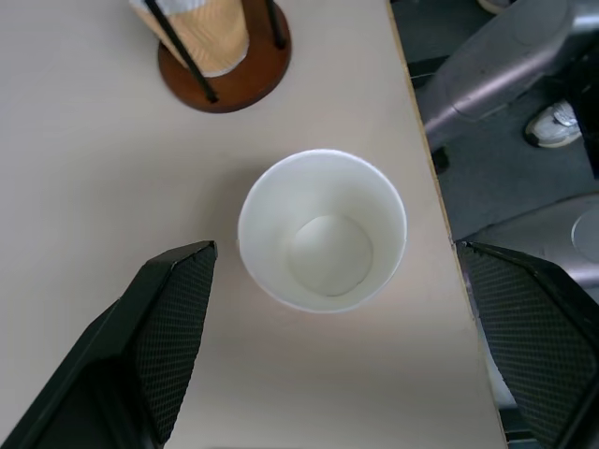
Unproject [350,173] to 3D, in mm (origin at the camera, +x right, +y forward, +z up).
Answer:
(24, 179, 26)

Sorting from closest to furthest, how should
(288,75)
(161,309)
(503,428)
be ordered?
(161,309) → (503,428) → (288,75)

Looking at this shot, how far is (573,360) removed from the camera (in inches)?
2.46

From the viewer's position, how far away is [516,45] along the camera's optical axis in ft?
1.277

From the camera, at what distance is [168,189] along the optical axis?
0.260m

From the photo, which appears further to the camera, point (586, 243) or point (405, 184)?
point (586, 243)

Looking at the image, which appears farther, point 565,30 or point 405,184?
point 565,30

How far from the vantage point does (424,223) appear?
0.236 metres

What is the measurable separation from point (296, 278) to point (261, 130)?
0.108m

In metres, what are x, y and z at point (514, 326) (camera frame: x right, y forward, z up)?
(0.047, 0.080, -0.022)

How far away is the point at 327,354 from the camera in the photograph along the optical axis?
0.744 ft

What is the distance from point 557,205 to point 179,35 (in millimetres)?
381

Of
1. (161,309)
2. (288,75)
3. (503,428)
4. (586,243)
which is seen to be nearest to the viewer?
(161,309)

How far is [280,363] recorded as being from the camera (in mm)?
227

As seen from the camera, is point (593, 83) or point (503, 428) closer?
point (503, 428)

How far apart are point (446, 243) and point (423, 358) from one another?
0.072 m

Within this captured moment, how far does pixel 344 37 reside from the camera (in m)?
0.270

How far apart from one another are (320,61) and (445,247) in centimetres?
15.9

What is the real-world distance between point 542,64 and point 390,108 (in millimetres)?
246

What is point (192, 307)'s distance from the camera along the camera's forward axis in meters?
0.085

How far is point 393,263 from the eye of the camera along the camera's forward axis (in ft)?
0.516

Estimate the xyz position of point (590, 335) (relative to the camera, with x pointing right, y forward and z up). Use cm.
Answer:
(4.8, 6.0, -1.8)

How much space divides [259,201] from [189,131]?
126 millimetres
